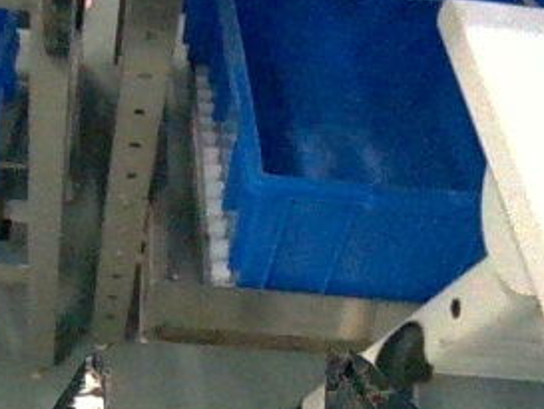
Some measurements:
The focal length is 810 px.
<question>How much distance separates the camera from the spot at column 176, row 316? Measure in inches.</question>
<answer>35.1 inches</answer>
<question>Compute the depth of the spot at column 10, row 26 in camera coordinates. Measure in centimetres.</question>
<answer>101.8 centimetres</answer>
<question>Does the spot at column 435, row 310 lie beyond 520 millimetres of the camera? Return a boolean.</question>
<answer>True</answer>
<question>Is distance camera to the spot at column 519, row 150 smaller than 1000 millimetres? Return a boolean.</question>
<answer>True</answer>
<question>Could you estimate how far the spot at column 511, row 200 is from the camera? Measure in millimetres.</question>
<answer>517 millimetres</answer>
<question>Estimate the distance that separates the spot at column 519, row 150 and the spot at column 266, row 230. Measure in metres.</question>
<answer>0.340 metres</answer>
